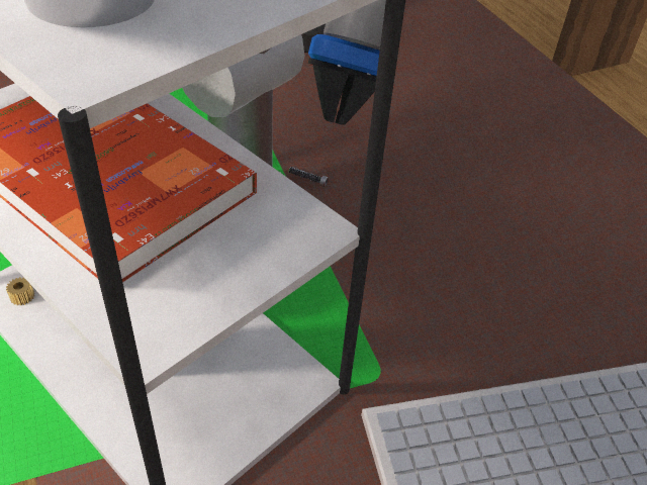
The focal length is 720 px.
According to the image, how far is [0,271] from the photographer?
2.320 feet

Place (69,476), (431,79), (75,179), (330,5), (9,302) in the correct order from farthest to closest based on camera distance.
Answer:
(431,79)
(9,302)
(69,476)
(330,5)
(75,179)

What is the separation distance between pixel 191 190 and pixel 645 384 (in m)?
0.440

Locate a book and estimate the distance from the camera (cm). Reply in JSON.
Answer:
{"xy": [137, 177], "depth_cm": 50.2}

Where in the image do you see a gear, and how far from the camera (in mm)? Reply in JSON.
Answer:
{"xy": [20, 291], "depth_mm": 670}

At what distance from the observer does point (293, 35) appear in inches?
13.32

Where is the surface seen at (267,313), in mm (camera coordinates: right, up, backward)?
(-55, -69, -700)

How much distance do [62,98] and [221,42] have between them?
0.074 metres

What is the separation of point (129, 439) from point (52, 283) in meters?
0.189

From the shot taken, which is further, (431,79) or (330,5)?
(431,79)

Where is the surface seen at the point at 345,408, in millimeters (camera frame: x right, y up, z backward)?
(19, -146, -631)

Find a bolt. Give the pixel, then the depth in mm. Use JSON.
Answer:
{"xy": [309, 176], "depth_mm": 837}

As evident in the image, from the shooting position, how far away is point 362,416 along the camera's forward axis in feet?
2.038

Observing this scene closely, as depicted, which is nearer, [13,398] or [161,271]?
[161,271]

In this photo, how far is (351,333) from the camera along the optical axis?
57.8cm

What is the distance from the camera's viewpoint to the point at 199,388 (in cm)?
62.6

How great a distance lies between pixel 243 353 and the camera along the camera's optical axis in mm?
654

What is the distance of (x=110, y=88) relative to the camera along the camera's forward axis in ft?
0.935

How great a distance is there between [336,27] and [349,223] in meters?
0.315

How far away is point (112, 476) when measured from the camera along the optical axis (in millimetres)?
575
